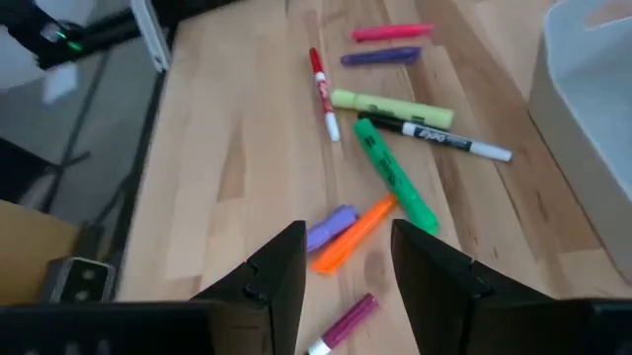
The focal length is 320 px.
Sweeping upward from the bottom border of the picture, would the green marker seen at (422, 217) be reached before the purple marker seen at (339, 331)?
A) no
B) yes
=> A)
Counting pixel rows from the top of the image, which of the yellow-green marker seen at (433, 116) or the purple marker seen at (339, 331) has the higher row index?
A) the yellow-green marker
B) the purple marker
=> B)
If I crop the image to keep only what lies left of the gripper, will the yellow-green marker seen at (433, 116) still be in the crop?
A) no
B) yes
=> A)
